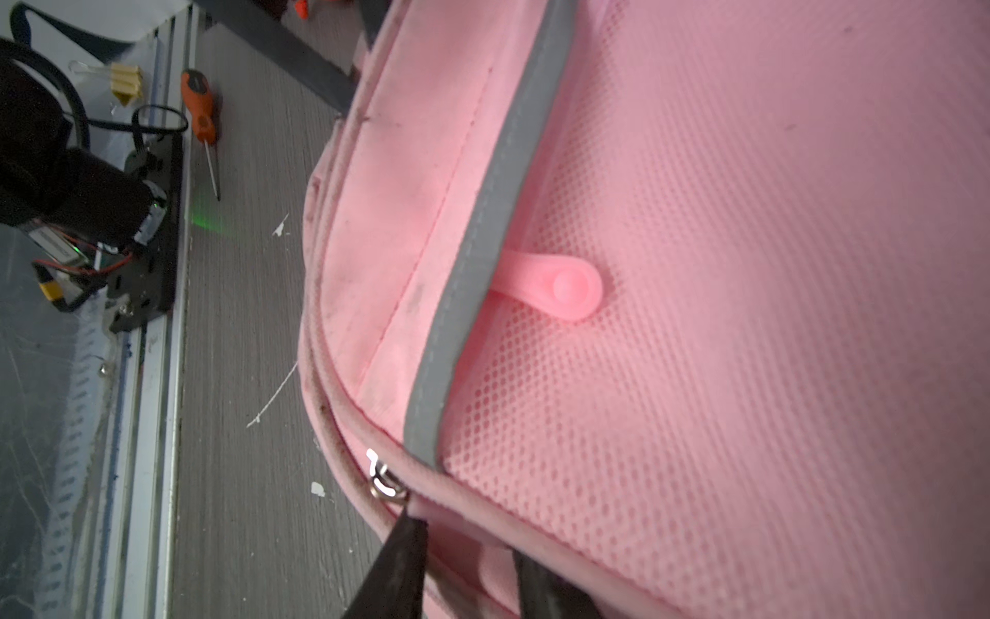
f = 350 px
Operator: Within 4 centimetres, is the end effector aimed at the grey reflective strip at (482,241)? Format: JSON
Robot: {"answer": false}
